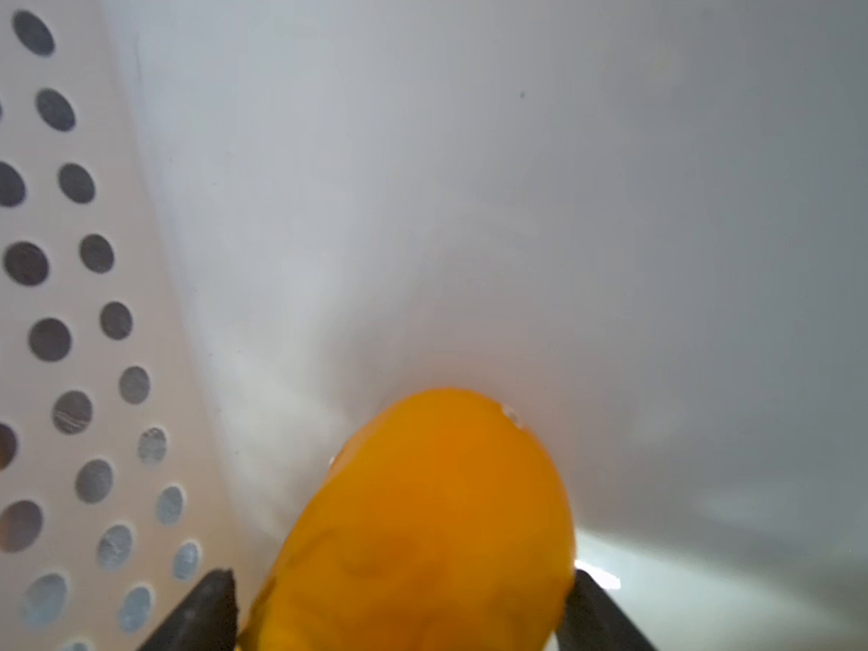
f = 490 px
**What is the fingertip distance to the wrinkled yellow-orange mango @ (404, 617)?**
Approximately 2.5 cm

